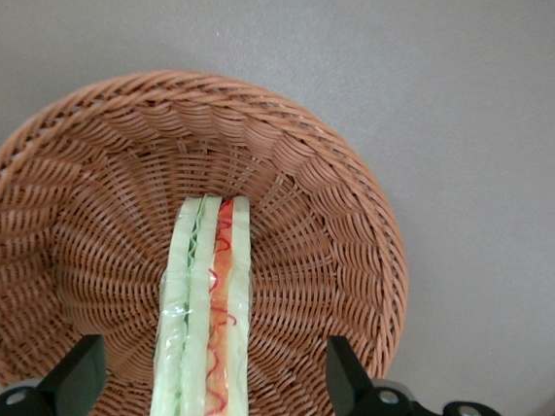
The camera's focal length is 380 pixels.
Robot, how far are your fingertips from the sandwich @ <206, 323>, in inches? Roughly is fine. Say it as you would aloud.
two inches
